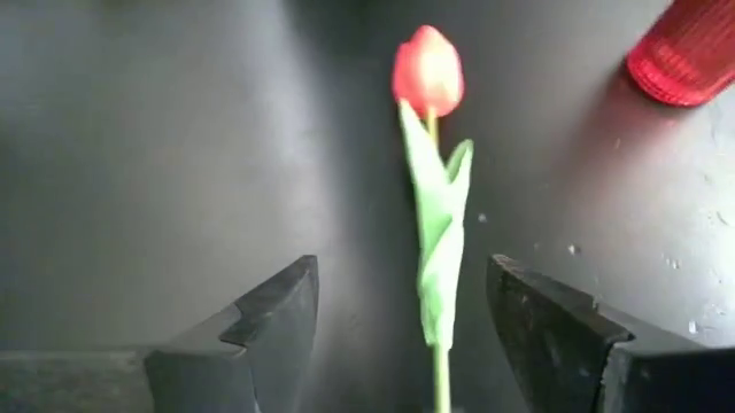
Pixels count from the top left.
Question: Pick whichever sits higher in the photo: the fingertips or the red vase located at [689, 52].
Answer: The red vase located at [689, 52] is higher in the photo.

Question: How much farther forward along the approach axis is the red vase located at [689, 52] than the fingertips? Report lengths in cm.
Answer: 11.2 cm forward.

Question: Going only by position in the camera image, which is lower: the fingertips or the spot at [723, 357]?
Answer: The spot at [723, 357] is lower in the camera image.

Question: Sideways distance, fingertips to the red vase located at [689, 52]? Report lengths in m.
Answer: For the red vase located at [689, 52]: 0.152 m right.

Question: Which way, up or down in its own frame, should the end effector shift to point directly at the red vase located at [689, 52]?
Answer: For pointing at the red vase located at [689, 52], the required vertical shift in the gripper's frame is up.

